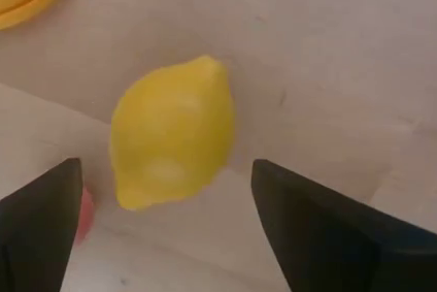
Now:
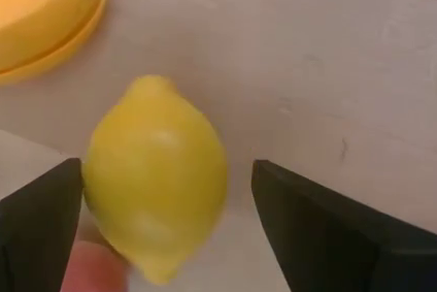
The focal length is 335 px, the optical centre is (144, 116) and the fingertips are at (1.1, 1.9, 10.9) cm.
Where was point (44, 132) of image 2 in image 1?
[28, 81]
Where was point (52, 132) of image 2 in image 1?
[35, 82]
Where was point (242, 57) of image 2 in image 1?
[199, 14]
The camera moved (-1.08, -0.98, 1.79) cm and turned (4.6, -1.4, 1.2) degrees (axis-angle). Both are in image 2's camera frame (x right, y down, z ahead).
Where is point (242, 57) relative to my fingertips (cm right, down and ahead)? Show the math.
Same point in image 1: (199, 14)
Lens distortion: small
Corrected for the turn = (199, 14) rotated by (-4.6, 1.4, -1.2) degrees = (204, 41)
Shift in x = 204 - 242 = -38 px
Pixels from centre = 204 - 144 = 60 px
Depth = (focal length · move right - pixels from centre · move ahead) / shift = (335 · (-1.08) - 60 · 1.79) / (-38) = (-361.8 - 107.4) / (-38) = -469.2 / (-38) = 12.3 cm
Right of the camera = (x - centre x) · depth / focal length = (242 - 144) · 12.3 / 335 = 3.6 cm
Down from the camera = (y - centre y) · depth / focal length = (57 - 116) · 12.3 / 335 = -2.2 cm
Offset = (right, down, depth) - fingertips = (3.6, -2.2, 12.3) - (1.1, 1.9, 10.9) = (2.5, -4.1, 1.4) cm
Would closing now pinch that exact spot? no
